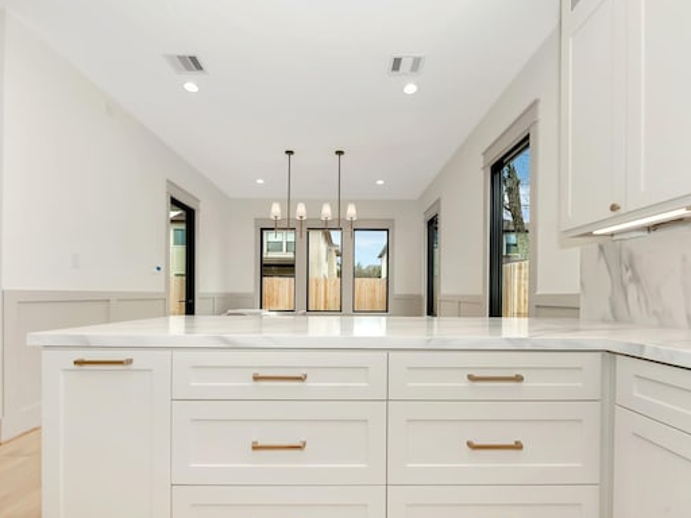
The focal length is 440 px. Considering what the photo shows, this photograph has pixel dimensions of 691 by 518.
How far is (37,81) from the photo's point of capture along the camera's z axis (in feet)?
9.59

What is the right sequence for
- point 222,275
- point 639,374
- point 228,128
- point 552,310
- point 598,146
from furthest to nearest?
point 222,275 > point 228,128 > point 552,310 > point 598,146 > point 639,374

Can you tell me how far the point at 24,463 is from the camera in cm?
240

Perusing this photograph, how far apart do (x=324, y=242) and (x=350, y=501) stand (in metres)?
7.09

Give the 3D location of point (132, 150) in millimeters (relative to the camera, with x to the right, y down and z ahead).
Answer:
(-2027, -1034, 4215)

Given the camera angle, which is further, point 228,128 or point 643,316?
point 228,128

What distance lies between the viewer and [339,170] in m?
5.96

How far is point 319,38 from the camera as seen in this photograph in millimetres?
2790

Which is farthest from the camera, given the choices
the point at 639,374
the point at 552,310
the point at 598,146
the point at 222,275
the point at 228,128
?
the point at 222,275

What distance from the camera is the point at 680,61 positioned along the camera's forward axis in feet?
4.23

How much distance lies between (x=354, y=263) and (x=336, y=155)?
3.12 m

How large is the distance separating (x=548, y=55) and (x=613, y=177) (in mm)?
1428

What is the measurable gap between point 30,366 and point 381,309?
6.01 metres

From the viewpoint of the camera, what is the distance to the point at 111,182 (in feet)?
12.7

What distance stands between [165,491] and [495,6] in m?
2.75

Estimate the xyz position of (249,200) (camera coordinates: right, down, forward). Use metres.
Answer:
(-1.75, -1.06, 8.01)

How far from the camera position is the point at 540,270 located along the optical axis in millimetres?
2748

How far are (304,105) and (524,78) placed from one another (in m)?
1.79

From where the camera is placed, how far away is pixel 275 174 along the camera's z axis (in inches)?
247

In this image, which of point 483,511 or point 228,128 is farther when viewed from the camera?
point 228,128

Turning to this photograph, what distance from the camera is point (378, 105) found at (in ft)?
12.5

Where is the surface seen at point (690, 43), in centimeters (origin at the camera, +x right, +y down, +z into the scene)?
(99, -62, 126)

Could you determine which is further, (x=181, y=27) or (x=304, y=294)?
(x=304, y=294)
